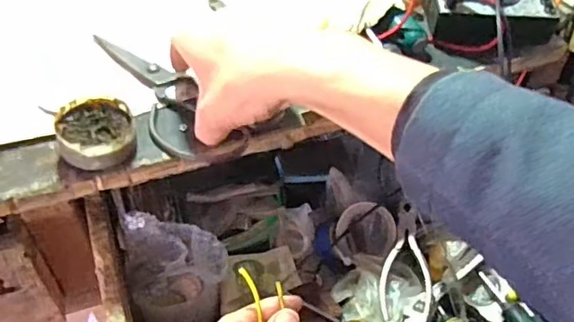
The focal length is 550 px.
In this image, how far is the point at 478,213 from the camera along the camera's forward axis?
0.266 m

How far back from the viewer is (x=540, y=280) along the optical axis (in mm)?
255

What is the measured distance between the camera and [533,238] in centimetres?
25.1

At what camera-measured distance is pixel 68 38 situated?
496 millimetres

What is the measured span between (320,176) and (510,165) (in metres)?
0.310

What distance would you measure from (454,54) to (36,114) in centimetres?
35.3

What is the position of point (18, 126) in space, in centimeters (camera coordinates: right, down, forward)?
(-20.3, -2.6, 41.9)

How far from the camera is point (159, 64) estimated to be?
46.5 centimetres

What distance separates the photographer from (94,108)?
41.1 centimetres

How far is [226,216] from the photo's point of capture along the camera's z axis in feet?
1.726

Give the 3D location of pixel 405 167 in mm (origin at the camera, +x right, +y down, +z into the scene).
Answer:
(62, 4, 290)

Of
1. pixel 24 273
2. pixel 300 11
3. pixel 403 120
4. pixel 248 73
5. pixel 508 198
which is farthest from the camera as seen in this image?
pixel 300 11

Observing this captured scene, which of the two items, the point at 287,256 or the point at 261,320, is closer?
the point at 261,320

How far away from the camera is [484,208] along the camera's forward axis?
264mm

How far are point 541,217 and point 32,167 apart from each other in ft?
1.078

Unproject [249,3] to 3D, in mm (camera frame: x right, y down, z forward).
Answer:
(-36, -152, 537)

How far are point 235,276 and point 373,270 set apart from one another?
130 mm

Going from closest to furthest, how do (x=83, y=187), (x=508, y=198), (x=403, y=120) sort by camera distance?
(x=508, y=198) → (x=403, y=120) → (x=83, y=187)

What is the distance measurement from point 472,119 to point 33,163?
0.301 meters

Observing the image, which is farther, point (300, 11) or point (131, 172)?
point (300, 11)

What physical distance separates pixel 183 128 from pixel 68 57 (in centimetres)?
14.0

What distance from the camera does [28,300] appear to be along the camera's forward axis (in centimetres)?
48.2

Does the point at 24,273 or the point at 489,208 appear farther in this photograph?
the point at 24,273
